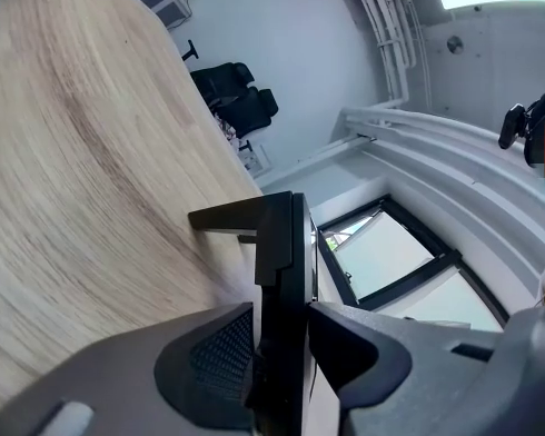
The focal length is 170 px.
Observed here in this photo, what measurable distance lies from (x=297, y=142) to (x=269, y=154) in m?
0.418

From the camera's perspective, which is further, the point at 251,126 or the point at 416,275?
the point at 251,126

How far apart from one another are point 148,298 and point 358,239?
1.918m

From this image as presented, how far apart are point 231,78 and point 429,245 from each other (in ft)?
8.322

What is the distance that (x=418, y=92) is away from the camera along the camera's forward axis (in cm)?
146.9

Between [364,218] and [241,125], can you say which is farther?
[241,125]

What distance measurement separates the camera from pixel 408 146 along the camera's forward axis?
45.92 inches

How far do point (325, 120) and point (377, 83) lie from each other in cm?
101.9

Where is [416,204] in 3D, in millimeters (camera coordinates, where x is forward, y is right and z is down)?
(1158, 1231, -130)

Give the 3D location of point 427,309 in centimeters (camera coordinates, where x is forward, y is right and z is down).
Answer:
(77.5, 103.2, 61.8)

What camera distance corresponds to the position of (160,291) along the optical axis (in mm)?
87

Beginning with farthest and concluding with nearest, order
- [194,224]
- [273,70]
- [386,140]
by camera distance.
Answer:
1. [273,70]
2. [386,140]
3. [194,224]

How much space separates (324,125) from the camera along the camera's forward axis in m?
2.131

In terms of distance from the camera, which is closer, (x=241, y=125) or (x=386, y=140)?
(x=386, y=140)

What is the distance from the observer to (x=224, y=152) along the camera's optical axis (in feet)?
1.167

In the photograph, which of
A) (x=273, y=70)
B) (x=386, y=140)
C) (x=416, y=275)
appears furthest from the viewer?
(x=273, y=70)

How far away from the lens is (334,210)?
5.258 feet

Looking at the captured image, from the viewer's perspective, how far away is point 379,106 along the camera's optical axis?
1605 mm

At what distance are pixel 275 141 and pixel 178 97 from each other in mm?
2140

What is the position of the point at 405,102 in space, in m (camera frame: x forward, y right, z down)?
(1.582, 1.702, -1.544)

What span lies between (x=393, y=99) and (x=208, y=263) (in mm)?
2789

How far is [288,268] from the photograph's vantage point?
115 millimetres

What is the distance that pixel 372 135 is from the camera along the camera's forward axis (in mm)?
1638
